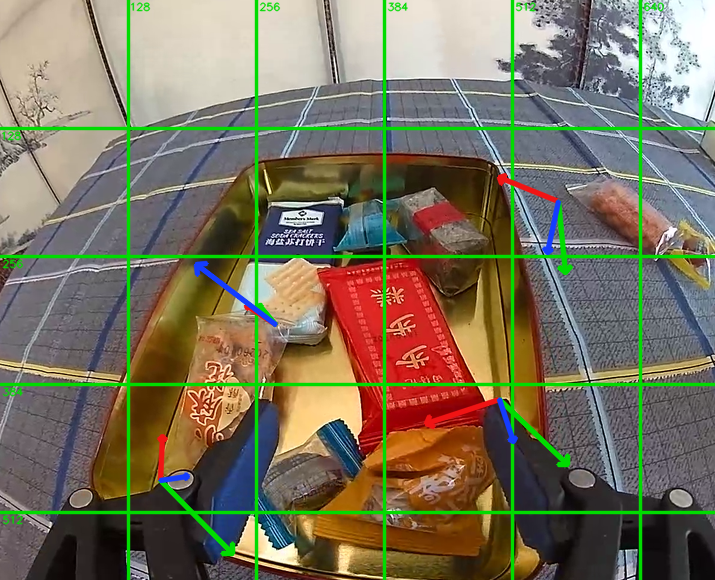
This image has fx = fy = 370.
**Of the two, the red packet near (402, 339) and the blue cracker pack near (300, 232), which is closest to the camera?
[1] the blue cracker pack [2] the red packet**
[2]

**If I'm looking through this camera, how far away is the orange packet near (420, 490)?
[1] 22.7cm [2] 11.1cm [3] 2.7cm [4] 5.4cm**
[2]

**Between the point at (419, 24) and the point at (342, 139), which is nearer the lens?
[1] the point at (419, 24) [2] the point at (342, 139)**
[2]

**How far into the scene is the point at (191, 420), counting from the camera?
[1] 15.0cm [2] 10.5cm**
[1]

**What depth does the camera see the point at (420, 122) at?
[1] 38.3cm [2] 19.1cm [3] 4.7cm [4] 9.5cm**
[1]

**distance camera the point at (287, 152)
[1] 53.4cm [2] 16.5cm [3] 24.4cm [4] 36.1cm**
[4]

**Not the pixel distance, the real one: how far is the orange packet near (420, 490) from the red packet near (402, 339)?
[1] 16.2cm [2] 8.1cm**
[2]

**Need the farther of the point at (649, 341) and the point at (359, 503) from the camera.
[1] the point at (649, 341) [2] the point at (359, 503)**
[1]

